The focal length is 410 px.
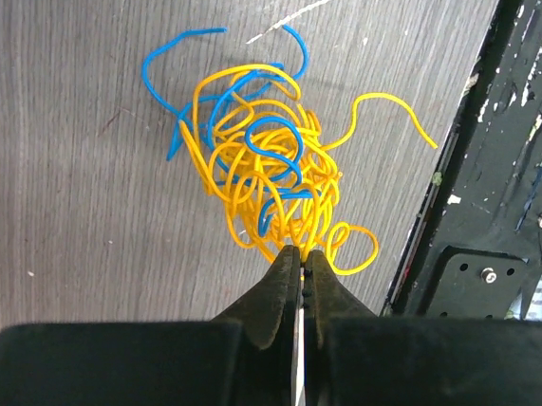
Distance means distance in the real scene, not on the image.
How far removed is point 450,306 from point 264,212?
0.605 feet

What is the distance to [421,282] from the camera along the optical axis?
278 mm

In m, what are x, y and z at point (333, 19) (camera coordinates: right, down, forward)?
(0.032, -0.092, 0.204)

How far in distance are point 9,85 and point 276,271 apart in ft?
0.53

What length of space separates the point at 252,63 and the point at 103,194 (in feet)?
0.34

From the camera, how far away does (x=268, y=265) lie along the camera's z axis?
254 mm

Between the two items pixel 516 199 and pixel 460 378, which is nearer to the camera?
pixel 460 378

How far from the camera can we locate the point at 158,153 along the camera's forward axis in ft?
0.71

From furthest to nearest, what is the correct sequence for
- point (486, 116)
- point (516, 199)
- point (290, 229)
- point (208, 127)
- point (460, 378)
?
point (516, 199) > point (486, 116) > point (208, 127) > point (290, 229) > point (460, 378)

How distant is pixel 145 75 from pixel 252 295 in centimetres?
14.4

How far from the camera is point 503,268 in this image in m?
0.28

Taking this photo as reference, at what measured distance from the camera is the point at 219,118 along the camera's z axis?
21.3 cm

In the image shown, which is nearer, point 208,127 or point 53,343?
point 53,343

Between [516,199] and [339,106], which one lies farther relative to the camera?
[516,199]

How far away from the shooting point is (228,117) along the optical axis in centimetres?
20.7

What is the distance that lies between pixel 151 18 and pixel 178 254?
0.12 meters

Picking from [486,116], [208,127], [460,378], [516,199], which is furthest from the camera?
[516,199]

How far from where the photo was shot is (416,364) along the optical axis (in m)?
0.03

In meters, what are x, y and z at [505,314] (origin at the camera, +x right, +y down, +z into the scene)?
(0.176, 0.084, 0.291)

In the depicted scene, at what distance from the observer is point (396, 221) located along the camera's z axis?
0.26 meters

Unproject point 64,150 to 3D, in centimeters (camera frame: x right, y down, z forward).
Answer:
(-10.1, -2.6, 21.0)

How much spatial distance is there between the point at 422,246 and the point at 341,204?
72mm

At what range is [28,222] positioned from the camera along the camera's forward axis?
0.22 metres
